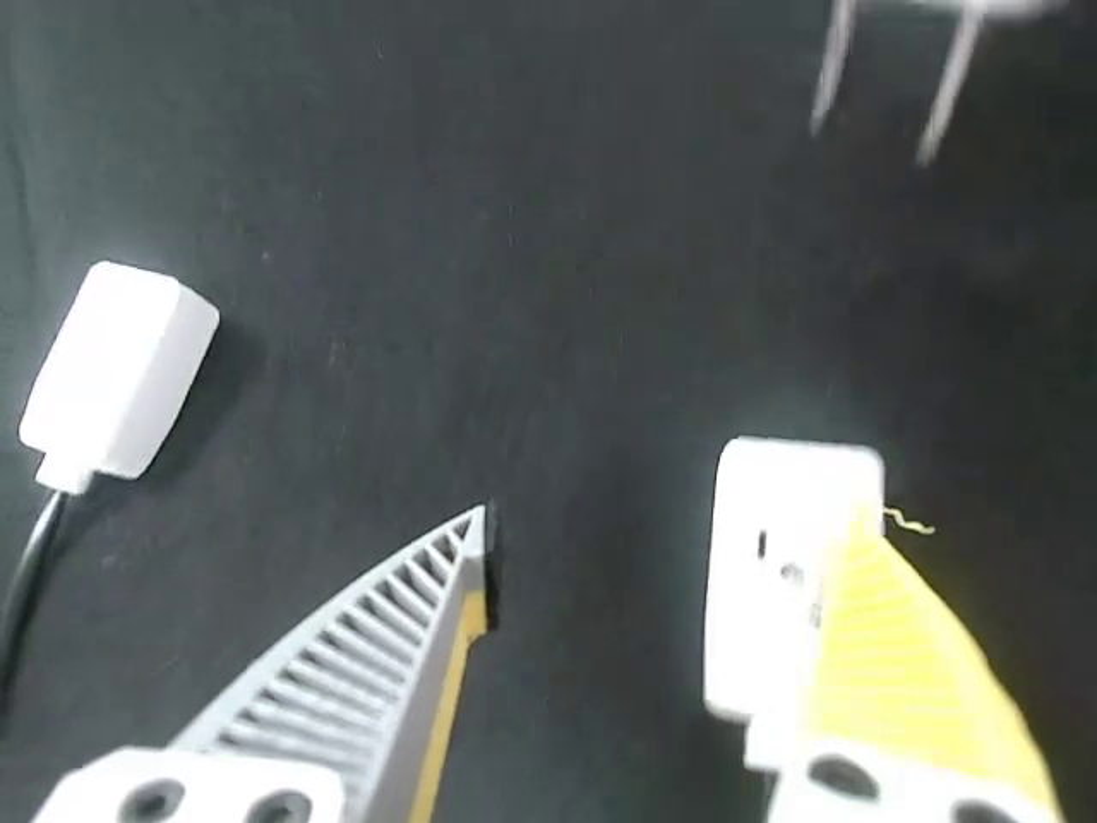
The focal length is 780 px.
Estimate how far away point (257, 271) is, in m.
0.225
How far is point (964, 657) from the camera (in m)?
0.091
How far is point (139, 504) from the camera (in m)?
0.202
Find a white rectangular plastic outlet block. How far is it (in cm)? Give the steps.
Position in the image: (134, 335)
Edges: (64, 489), (164, 274)
Size in pixels = sqrt((164 - 64)^2 + (489 - 274)^2) = 237 px
Real size ≈ 5.9 cm
Distance from the camera = focal length * real size / size in pixels = 780 * 5.9 / 237 = 19.4 cm
